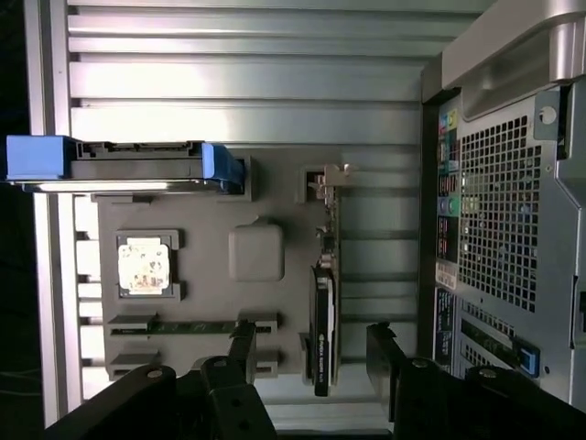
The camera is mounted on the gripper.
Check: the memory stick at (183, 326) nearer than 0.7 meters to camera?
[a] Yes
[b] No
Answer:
a
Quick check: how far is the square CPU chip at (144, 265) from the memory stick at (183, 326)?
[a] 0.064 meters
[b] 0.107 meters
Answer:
a
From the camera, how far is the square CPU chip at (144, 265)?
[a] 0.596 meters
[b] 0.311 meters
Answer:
b
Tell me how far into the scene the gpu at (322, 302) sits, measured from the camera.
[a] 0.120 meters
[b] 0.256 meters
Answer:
b
